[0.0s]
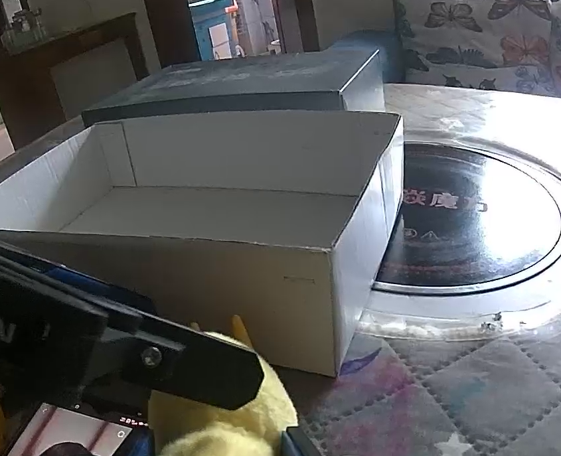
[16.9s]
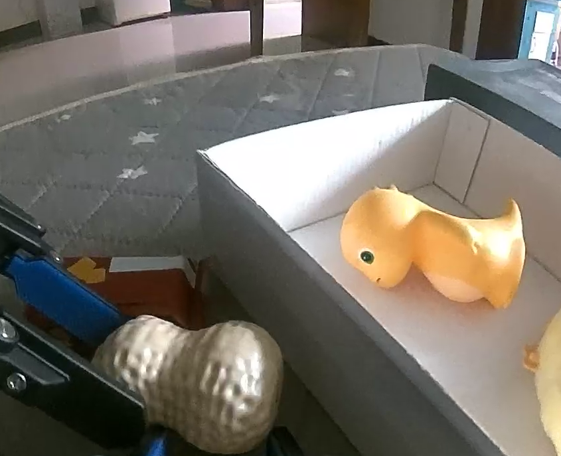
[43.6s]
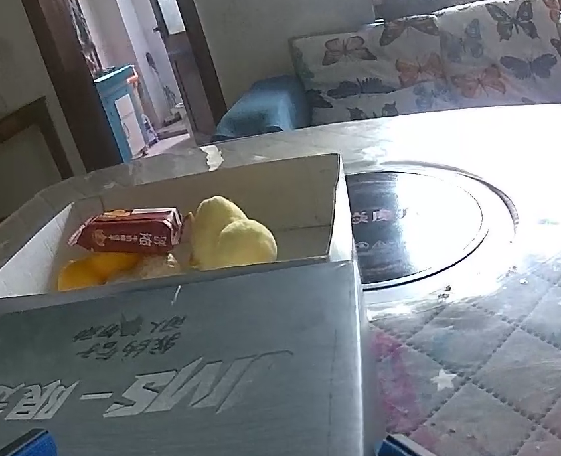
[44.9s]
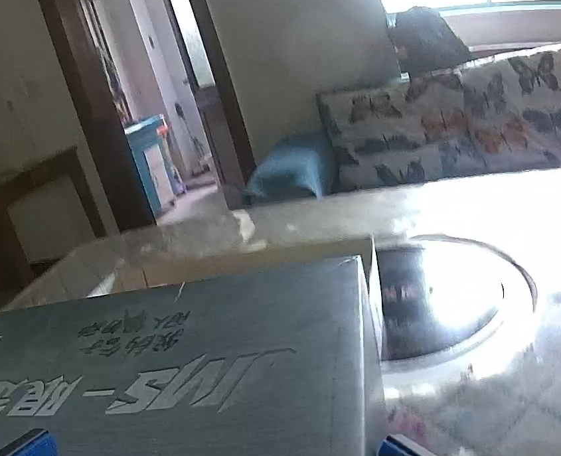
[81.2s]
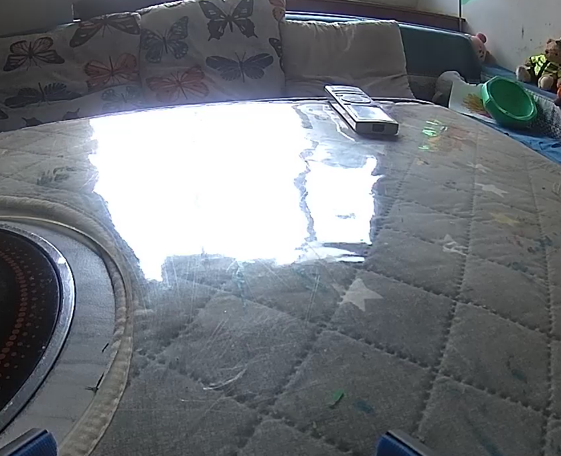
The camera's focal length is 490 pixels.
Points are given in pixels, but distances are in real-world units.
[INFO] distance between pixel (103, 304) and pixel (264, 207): 12.7 cm
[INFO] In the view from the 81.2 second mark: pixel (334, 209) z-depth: 31.3 cm
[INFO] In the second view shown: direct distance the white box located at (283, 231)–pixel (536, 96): 29.0 cm
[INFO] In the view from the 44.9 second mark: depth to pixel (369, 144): 197.4 cm
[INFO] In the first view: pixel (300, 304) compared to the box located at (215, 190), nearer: pixel (300, 304)
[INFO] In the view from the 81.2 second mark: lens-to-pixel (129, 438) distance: 14.5 cm
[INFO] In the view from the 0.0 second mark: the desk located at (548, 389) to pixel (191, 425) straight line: 16.4 cm
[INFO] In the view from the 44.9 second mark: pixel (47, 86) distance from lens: 242.9 cm
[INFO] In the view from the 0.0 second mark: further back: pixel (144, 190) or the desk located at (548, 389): pixel (144, 190)
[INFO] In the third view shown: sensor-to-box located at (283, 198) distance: 43.8 cm
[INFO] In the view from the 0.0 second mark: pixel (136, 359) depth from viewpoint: 11.6 cm
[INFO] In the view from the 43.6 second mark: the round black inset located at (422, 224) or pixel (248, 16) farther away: pixel (248, 16)
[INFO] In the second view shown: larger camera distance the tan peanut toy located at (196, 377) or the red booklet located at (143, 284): the red booklet
